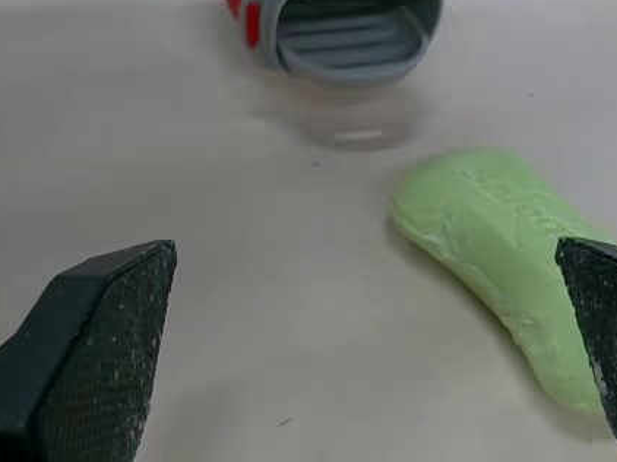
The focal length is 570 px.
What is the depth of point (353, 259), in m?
0.173
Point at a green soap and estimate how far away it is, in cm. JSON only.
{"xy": [475, 208], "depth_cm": 15.8}
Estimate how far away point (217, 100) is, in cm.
22.5
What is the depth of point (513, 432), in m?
0.137
